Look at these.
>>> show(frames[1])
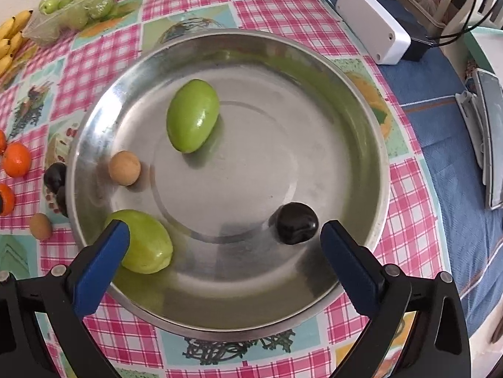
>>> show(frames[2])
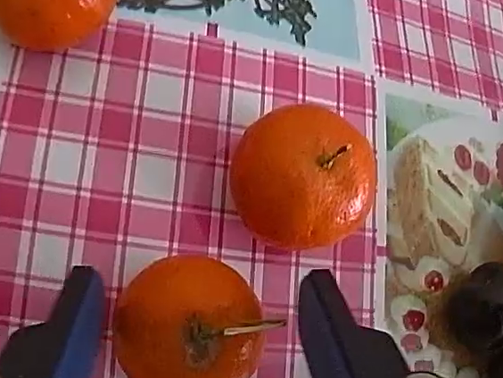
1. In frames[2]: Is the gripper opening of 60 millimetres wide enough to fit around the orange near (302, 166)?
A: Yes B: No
A: Yes
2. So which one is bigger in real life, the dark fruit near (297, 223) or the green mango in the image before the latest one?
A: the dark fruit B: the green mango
B: the green mango
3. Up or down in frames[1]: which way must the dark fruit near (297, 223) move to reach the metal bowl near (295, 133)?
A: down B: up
B: up
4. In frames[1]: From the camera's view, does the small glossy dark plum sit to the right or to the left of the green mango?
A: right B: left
B: left
